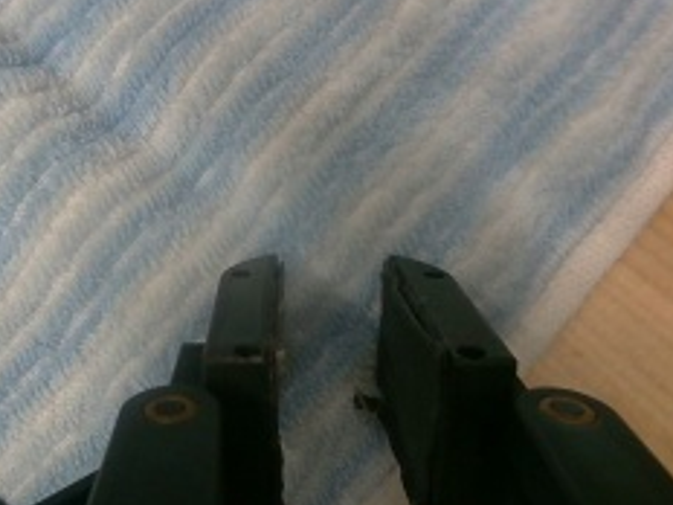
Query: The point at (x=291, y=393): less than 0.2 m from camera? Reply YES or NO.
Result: YES.
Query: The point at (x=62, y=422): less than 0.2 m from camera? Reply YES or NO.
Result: YES.
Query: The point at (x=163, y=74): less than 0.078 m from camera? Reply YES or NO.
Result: NO.
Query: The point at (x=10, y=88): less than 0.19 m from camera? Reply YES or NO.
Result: YES.
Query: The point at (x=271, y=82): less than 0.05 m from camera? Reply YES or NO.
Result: NO.
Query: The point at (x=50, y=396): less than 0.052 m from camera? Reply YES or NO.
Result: NO.
